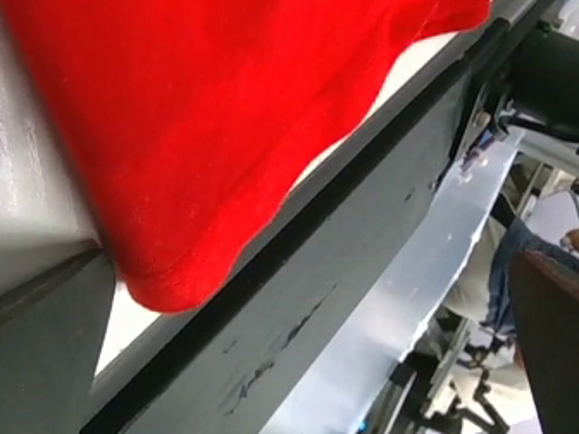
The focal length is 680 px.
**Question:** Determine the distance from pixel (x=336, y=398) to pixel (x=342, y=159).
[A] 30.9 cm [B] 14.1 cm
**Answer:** [A]

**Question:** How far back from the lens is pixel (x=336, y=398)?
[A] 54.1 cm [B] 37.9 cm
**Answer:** [A]

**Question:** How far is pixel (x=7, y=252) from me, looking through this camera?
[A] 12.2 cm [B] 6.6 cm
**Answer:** [A]

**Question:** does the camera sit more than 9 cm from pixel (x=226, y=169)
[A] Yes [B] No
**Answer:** [A]

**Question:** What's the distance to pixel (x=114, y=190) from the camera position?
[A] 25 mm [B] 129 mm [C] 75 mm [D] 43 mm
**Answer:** [B]

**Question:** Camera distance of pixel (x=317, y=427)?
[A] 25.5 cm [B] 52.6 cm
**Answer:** [B]

